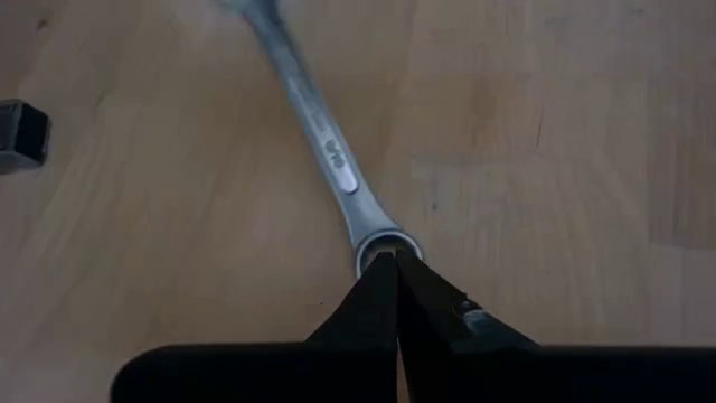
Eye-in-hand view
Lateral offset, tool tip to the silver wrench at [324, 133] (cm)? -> 2.4 to the left
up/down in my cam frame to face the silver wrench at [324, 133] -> up
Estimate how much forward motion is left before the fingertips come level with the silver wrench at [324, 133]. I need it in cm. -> 4.2
